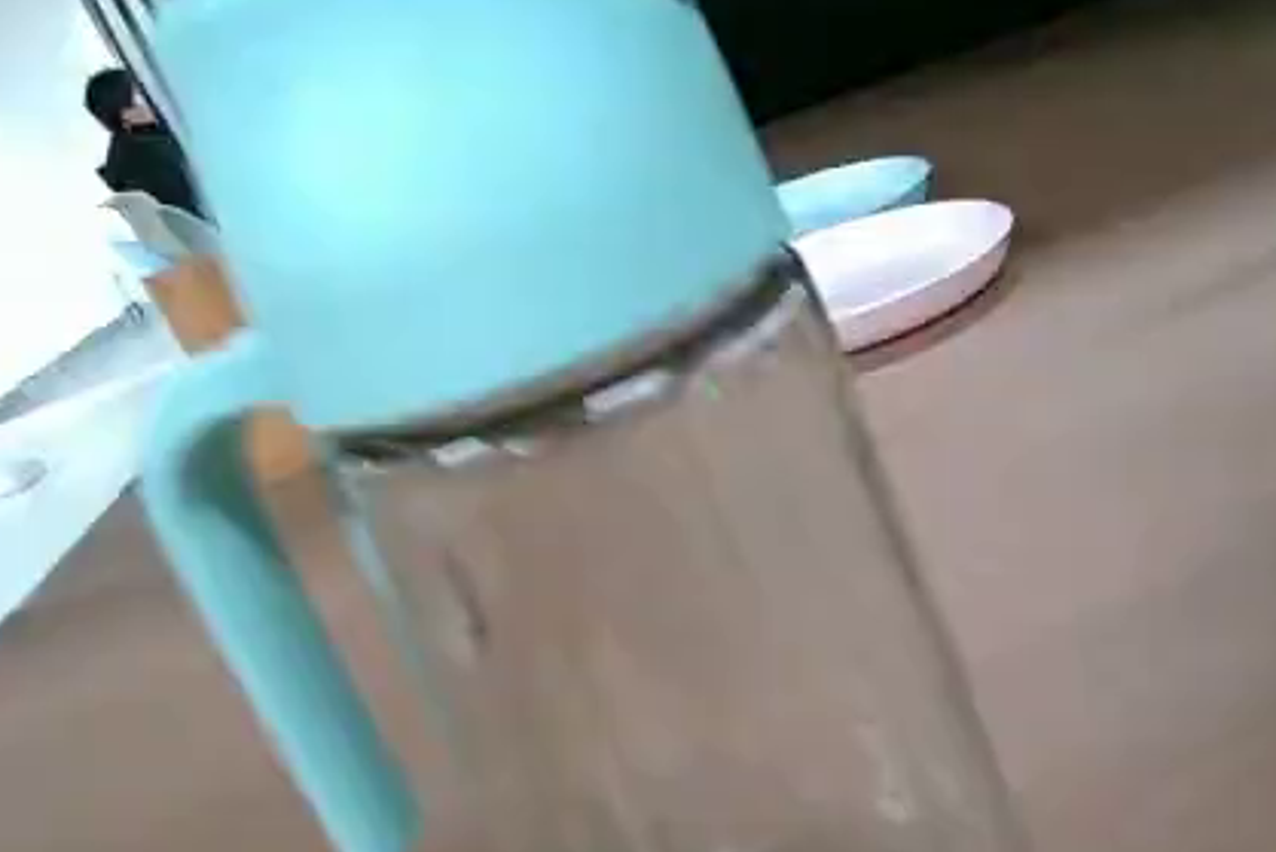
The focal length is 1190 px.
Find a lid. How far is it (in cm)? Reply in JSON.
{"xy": [462, 120], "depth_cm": 11.9}
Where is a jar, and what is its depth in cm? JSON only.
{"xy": [715, 822], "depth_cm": 15.1}
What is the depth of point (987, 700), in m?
0.308
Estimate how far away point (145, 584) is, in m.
0.612
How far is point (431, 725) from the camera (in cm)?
39.1
